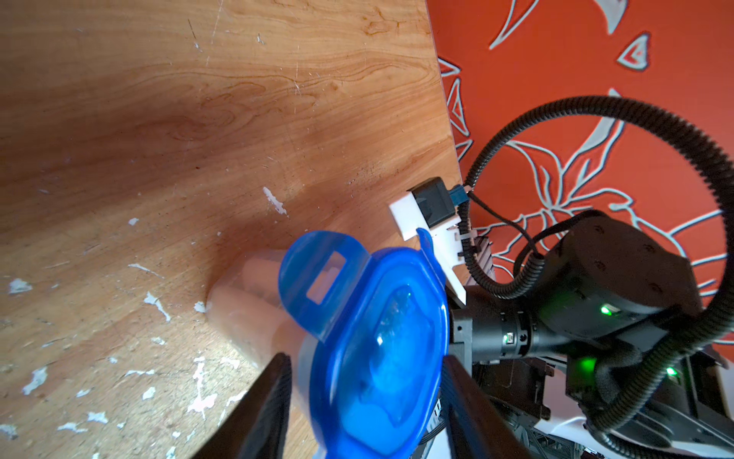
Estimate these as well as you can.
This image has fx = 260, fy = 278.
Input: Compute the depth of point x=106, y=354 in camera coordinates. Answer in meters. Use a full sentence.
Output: The estimated depth of point x=106, y=354 from the camera is 0.145 m.
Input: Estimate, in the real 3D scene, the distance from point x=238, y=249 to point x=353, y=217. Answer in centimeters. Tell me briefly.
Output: The distance of point x=238, y=249 from point x=353, y=217 is about 12.6 cm.
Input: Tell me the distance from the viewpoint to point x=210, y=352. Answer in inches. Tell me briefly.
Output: Measured from the camera, point x=210, y=352 is 7.2 in away.
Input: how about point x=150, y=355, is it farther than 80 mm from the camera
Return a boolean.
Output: true
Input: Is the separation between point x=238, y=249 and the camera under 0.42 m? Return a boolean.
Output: true
